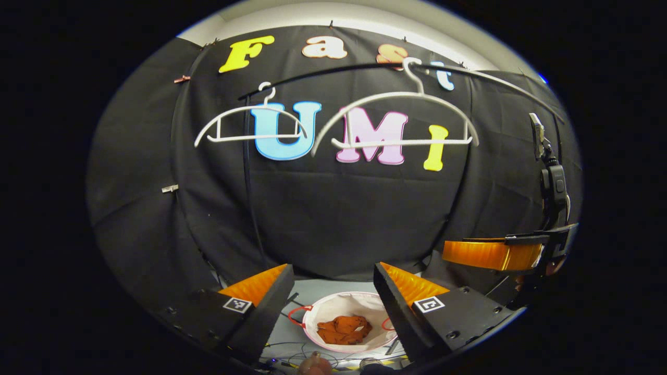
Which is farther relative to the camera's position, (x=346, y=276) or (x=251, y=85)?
(x=346, y=276)

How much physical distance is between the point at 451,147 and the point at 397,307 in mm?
991

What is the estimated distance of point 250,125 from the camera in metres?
0.654

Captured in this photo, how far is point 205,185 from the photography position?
724 millimetres

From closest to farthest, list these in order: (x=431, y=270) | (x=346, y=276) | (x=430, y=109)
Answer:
(x=430, y=109), (x=431, y=270), (x=346, y=276)

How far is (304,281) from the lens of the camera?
1009 mm

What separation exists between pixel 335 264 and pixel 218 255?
0.827 metres

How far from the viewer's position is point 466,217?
0.778 m

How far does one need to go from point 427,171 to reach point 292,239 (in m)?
0.866

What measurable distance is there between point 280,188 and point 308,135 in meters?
0.322

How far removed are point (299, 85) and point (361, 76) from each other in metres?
0.311

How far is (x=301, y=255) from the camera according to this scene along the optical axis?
94.7 cm

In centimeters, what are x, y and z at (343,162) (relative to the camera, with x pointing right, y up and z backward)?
(4.5, 15.1, -77.2)

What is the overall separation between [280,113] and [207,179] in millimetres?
561

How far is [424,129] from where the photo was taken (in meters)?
0.730

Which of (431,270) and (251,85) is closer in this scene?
(251,85)

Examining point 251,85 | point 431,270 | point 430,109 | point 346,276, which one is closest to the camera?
point 251,85

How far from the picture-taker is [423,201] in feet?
2.833

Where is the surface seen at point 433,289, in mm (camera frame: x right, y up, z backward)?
(69, -78, -80)

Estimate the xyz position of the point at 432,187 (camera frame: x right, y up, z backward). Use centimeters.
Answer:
(56.5, 1.8, -83.1)

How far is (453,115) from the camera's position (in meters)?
0.664

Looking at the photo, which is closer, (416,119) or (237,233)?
(416,119)

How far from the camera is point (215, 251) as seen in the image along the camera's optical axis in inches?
33.86
